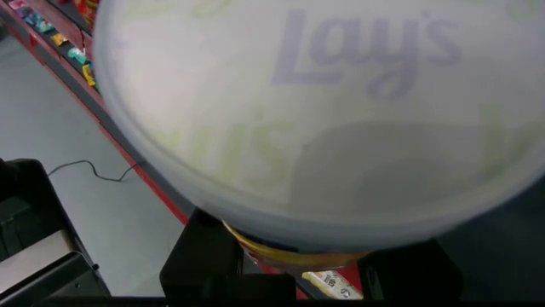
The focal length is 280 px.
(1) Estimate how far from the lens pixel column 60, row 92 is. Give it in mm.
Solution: I'd estimate 1645 mm.
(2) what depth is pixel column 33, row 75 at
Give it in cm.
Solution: Close to 172 cm.
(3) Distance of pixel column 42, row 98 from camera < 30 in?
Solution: No.
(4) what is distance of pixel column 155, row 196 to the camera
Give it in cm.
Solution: Looks like 129 cm.
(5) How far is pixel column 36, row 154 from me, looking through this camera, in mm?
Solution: Maybe 1447 mm.
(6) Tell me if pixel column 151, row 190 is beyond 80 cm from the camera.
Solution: Yes.
